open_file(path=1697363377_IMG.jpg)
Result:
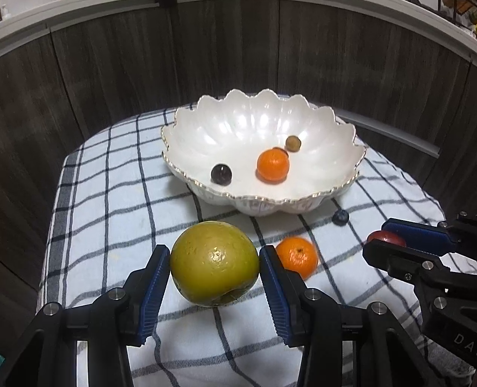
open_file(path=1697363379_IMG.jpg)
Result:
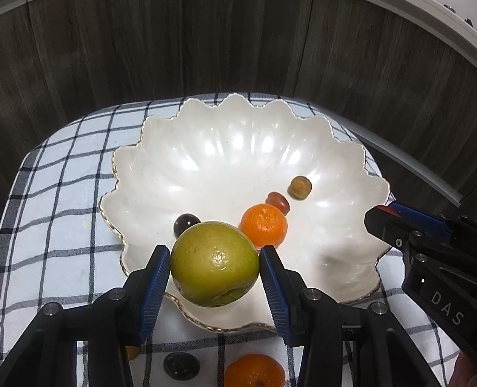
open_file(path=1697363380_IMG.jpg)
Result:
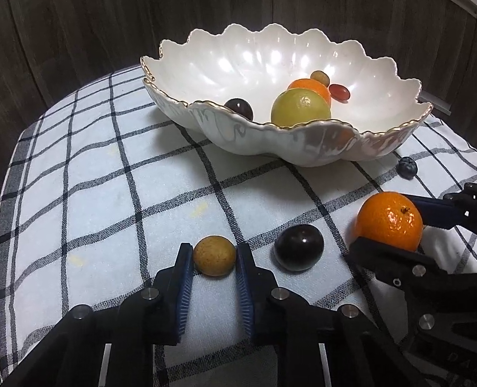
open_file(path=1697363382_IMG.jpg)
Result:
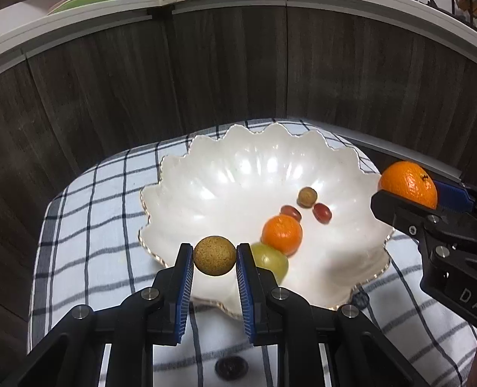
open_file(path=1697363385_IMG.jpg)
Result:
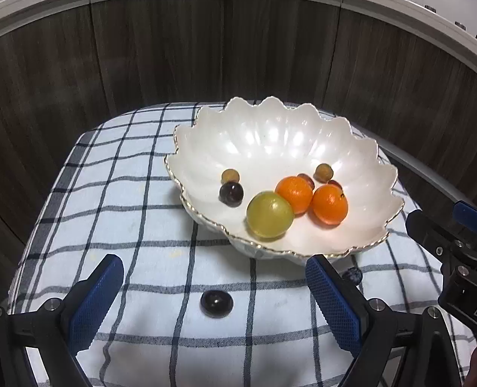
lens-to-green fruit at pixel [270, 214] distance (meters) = 0.217
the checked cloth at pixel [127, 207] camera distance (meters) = 0.261
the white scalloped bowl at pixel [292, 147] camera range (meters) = 0.358
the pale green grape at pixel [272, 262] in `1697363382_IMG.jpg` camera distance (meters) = 0.199
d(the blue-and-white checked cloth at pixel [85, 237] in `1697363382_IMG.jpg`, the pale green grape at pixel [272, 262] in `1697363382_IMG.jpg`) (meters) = 0.254
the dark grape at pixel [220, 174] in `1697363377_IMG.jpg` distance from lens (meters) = 0.304
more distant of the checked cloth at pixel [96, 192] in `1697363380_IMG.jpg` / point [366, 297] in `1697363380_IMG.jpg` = checked cloth at pixel [96, 192] in `1697363380_IMG.jpg`
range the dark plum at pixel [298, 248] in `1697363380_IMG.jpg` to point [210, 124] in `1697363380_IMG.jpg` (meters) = 0.083
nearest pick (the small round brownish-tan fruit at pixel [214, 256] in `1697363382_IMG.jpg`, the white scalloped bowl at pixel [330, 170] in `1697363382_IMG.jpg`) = small round brownish-tan fruit
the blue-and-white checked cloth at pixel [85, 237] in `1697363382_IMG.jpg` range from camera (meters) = 0.270
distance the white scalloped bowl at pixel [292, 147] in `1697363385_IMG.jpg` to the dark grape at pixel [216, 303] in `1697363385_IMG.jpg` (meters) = 0.266
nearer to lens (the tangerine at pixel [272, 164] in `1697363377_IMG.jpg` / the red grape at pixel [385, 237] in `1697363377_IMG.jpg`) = red grape
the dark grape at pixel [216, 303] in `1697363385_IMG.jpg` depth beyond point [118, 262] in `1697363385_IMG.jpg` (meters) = 0.080
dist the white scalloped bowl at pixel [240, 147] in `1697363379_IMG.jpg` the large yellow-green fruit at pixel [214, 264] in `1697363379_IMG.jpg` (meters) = 0.224
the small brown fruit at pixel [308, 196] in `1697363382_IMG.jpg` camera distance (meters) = 0.291
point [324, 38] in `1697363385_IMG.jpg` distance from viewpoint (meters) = 0.481
